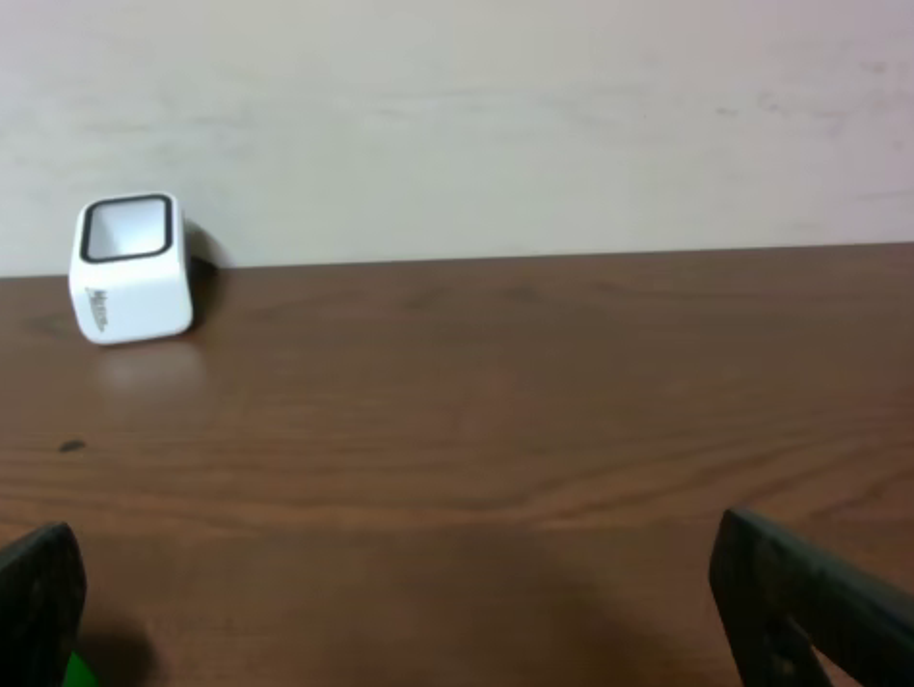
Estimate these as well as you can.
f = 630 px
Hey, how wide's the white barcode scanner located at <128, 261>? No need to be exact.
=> 9cm
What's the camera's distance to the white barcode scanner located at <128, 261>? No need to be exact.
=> 48cm
